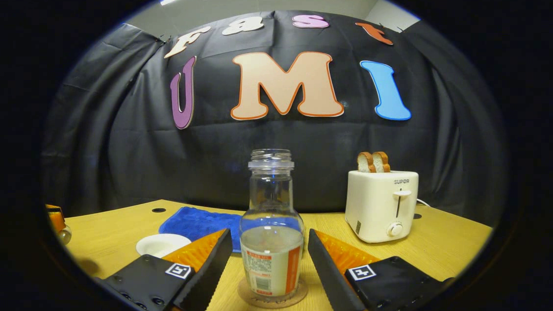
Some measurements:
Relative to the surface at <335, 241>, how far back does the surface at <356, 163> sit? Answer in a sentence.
Depth difference is 32 centimeters.
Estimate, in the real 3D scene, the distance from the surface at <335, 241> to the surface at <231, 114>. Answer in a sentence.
They're about 48 centimeters apart.
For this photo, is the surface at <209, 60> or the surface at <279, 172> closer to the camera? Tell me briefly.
The surface at <279, 172>, it seems.
